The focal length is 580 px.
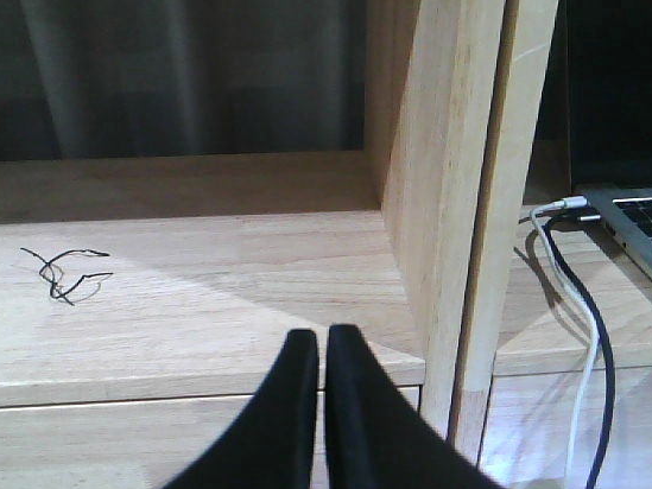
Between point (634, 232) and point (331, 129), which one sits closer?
point (634, 232)

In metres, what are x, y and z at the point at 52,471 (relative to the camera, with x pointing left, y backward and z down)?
(0.163, -0.357, 0.135)

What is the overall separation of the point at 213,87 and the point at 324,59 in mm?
124

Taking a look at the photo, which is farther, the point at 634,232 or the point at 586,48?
the point at 586,48

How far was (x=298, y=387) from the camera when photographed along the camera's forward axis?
0.09 meters

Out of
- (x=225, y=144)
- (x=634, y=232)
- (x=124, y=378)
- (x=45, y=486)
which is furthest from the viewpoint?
(x=225, y=144)

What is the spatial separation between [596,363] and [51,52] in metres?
0.57

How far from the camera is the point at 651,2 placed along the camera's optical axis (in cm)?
47.6

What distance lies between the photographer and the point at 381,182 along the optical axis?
47.1 cm

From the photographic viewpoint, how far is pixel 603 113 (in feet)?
1.61

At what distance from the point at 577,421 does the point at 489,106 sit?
0.749ft

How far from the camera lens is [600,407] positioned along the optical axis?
37.3cm

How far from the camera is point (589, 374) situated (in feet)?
1.16

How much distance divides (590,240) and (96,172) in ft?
1.43

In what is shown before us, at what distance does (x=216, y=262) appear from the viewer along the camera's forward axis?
42.0 cm

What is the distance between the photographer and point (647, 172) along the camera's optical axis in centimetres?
50.2

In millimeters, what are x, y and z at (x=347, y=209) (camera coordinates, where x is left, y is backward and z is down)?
(-18, -486, -29)

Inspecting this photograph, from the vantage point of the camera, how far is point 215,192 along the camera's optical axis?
0.51 m

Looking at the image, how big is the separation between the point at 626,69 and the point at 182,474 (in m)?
0.52

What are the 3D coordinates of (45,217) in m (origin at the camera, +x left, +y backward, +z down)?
(0.228, -0.478, -0.022)

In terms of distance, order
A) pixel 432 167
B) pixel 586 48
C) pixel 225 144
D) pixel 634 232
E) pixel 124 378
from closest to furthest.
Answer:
pixel 432 167 → pixel 124 378 → pixel 634 232 → pixel 586 48 → pixel 225 144

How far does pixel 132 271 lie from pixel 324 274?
0.14 meters

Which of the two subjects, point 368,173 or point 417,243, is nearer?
point 417,243
